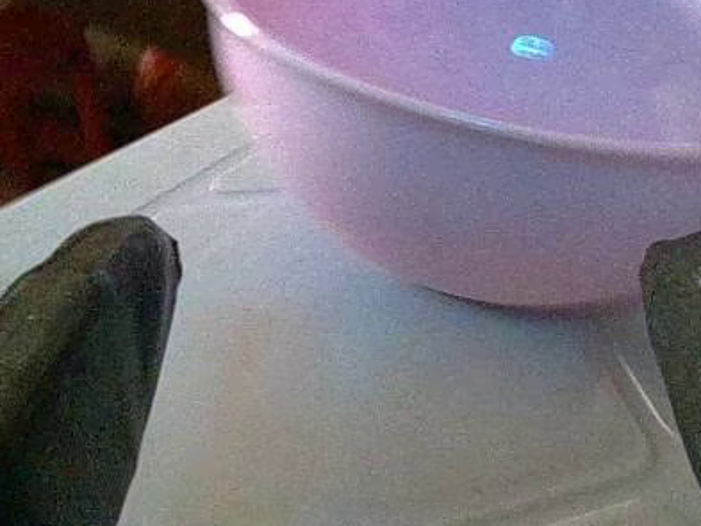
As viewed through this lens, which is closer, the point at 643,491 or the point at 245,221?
the point at 643,491

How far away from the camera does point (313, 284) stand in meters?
0.164

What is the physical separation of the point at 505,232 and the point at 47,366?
0.250 feet

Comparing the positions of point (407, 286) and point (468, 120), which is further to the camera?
point (407, 286)

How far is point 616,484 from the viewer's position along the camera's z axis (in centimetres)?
12.8

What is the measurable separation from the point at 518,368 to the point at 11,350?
10.7cm

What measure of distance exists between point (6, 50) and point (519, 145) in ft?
3.093

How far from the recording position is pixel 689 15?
19.2 centimetres

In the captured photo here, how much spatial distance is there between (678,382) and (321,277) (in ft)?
0.300

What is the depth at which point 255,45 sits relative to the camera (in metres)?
0.118

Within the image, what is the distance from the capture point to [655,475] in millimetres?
130

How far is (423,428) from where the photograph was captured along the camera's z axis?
13.4 centimetres

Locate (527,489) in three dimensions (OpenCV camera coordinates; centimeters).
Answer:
(3.1, 3.9, 12.6)

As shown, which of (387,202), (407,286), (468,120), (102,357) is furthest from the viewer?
(407,286)

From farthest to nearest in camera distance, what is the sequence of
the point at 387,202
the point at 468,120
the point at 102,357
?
the point at 387,202 > the point at 468,120 > the point at 102,357

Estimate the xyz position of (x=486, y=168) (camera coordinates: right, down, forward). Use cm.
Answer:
(2.0, -1.4, 10.7)

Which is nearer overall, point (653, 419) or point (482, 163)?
point (482, 163)

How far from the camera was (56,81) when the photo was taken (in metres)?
0.951

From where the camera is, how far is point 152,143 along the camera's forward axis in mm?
210

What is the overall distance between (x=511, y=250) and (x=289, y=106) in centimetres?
4.5

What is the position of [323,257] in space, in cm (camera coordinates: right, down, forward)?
(-0.7, -0.2, 17.2)

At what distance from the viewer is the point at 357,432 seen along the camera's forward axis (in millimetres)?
132
